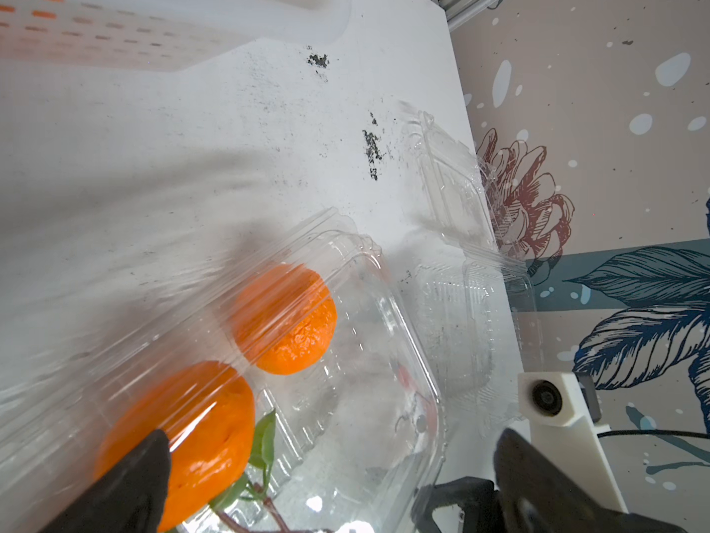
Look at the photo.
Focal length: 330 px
Comparing the spot at pixel x=326, y=136 with the spot at pixel x=654, y=395, the nearer to the camera is the spot at pixel x=326, y=136.
The estimated depth of the spot at pixel x=331, y=10 from the camera is 14 cm.
The front-to-back separation from the spot at pixel x=384, y=132 back to the spot at pixel x=469, y=88 is 24 cm.
From the camera's viewpoint, the farther of the spot at pixel x=623, y=392 and the spot at pixel x=27, y=185 is the spot at pixel x=623, y=392.
